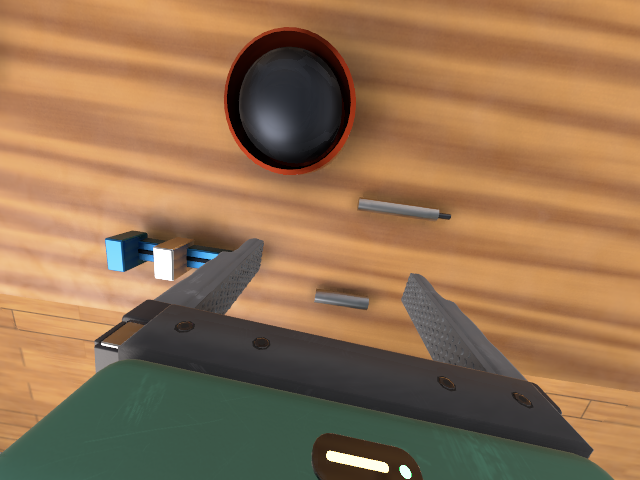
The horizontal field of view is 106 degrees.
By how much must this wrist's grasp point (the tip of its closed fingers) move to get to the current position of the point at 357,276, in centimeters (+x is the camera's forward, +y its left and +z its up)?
(9.4, -3.2, -1.8)

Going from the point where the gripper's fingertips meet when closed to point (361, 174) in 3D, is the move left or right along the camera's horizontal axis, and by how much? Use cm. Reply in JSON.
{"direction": "right", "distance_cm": 3.2}

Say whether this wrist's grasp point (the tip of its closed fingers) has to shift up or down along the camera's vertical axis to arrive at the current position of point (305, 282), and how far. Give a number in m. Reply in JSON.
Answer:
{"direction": "down", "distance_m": 0.026}

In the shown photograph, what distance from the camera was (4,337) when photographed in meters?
1.318

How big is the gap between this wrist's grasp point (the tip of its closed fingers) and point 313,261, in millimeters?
94

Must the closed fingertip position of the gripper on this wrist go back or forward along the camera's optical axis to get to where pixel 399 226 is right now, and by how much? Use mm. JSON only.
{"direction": "forward", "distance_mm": 76}

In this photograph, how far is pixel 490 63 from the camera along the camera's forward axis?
21.7 cm

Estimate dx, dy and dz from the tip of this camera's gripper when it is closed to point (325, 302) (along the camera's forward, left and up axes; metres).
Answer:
(0.088, 0.004, -0.047)

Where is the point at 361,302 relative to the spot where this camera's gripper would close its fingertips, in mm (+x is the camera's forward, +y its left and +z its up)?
(86, -36, -46)

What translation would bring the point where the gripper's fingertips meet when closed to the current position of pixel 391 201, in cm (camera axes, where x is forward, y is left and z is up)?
(7.0, -6.4, 6.4)

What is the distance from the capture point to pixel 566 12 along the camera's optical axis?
0.672 feet

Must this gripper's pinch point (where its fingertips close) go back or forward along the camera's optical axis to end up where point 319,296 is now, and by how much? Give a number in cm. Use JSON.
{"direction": "forward", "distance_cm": 8.7}

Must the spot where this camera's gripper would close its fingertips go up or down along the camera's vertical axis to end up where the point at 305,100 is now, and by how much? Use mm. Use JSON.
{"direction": "up", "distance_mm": 119}

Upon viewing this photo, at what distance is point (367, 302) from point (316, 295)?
5.7cm

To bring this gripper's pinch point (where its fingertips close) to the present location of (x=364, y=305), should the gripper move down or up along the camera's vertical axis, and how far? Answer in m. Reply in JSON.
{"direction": "down", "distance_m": 0.049}

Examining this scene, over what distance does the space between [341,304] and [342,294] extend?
0.011 m

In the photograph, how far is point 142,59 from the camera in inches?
9.13

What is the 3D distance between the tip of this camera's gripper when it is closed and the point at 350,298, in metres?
0.100

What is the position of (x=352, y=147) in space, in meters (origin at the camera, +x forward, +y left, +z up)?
(0.242, -0.032, 0.092)
